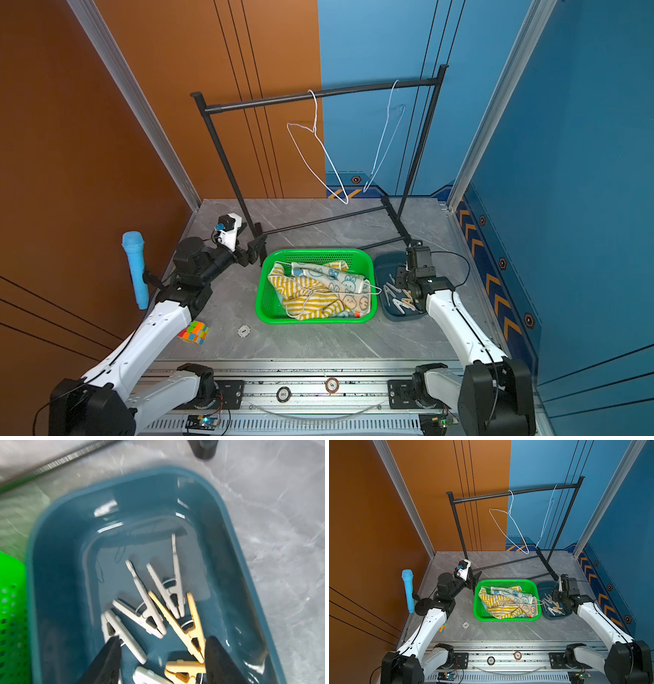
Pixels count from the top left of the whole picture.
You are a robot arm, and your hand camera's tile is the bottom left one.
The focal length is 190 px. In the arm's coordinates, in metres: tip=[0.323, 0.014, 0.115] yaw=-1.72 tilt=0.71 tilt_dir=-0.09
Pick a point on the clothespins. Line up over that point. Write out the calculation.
Clothespins: pixel (161, 608)
Where the gripper would land: (168, 619)
Error right in the picture ≈ -0.006 m
Error up in the picture ≈ 0.009 m
Picture right, in the arm's axes = (cos(yaw), sin(yaw)) = (cos(-1.72), sin(-1.72)) = (-0.149, -0.989)
Picture up, in the arm's axes = (-sin(yaw), cos(yaw)) = (0.989, -0.149)
Move = error right * picture right + error up * picture up = -0.006 * (-0.149, -0.989) + 0.009 * (0.989, -0.149) = (0.010, 0.005) m
Target = tip + move = (0.323, 0.014) + (0.010, 0.005) = (0.333, 0.019) m
Length of the move = sqrt(0.010^2 + 0.005^2) = 0.011 m
Lined up before the move (within 0.02 m)? 0.011 < 0.02, so yes
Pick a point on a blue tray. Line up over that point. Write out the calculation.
Blue tray: pixel (63, 550)
Where the gripper would land: (168, 619)
Error right in the picture ≈ -0.102 m
Error up in the picture ≈ 0.060 m
Picture right, in the arm's axes = (cos(yaw), sin(yaw)) = (cos(-1.72), sin(-1.72)) = (-0.149, -0.989)
Picture up, in the arm's axes = (-sin(yaw), cos(yaw)) = (0.989, -0.149)
Move = error right * picture right + error up * picture up = -0.102 * (-0.149, -0.989) + 0.060 * (0.989, -0.149) = (0.075, 0.092) m
Target = tip + move = (0.323, 0.014) + (0.075, 0.092) = (0.398, 0.106) m
Length of the move = sqrt(0.075^2 + 0.092^2) = 0.119 m
Lined up before the move (within 0.02 m)? 0.119 >= 0.02, so no
